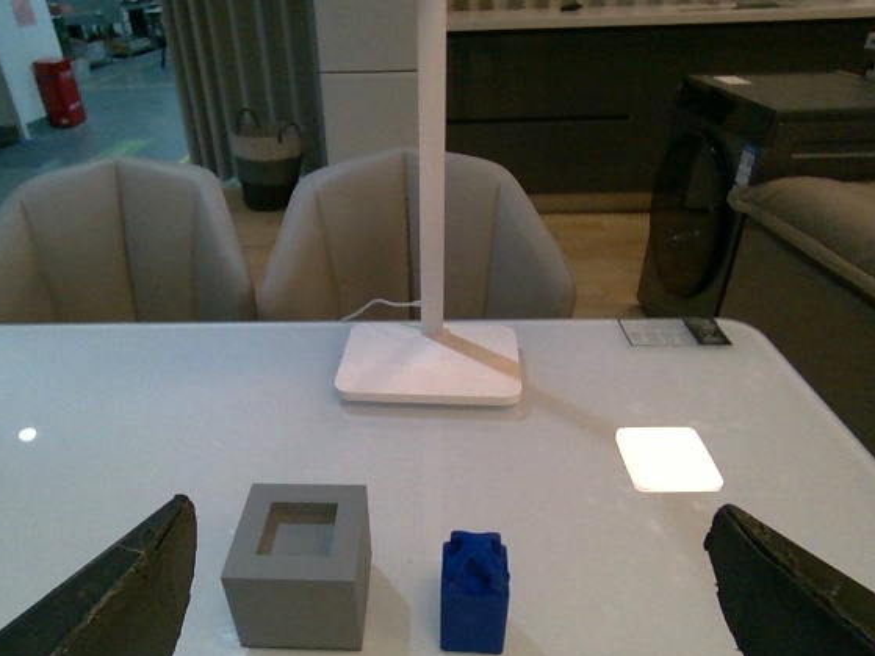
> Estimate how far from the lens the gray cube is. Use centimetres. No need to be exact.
41 centimetres
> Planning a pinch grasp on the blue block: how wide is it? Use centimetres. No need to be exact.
5 centimetres
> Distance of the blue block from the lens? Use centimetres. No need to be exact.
41 centimetres
